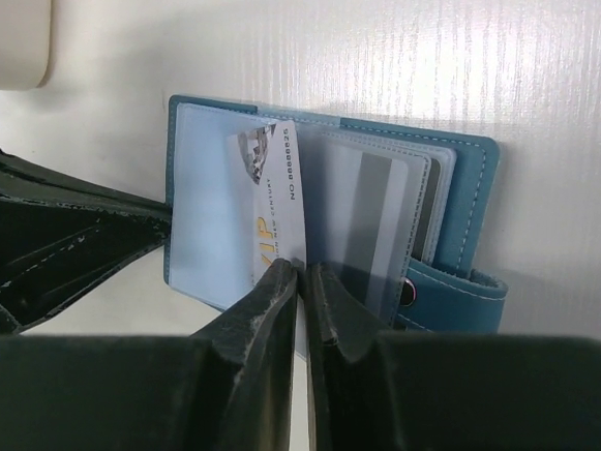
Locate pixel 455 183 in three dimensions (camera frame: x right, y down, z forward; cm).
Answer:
(4.8, -1.3, 12.4)

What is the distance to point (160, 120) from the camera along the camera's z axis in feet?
0.699

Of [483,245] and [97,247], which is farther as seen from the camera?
[97,247]

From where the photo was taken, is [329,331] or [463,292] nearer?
[329,331]

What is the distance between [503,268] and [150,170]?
0.181 m

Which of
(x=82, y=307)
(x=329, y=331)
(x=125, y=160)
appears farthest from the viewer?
(x=82, y=307)

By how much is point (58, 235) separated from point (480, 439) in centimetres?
19.2

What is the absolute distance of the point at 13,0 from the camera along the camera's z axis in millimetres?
228

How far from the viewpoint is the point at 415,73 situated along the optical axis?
0.452 feet

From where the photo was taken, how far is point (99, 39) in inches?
9.08

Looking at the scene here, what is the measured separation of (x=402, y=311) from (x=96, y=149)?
0.211 meters

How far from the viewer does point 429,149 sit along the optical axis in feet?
0.413

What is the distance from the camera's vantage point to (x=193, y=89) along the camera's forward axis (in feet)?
0.644

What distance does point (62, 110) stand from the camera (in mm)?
263

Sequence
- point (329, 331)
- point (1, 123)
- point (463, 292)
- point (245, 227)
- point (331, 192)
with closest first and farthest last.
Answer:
point (329, 331) < point (463, 292) < point (331, 192) < point (245, 227) < point (1, 123)

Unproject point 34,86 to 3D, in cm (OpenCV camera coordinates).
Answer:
(-17.5, -9.1, 26.6)

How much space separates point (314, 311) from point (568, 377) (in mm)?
66

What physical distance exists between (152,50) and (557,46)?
181 mm

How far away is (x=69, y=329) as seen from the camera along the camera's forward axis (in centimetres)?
30.7

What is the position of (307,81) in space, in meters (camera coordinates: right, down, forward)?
(0.003, -0.058, 0.161)

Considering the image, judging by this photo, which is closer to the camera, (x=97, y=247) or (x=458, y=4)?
(x=458, y=4)

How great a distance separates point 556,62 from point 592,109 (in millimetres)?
17

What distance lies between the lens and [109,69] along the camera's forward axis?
23.0cm
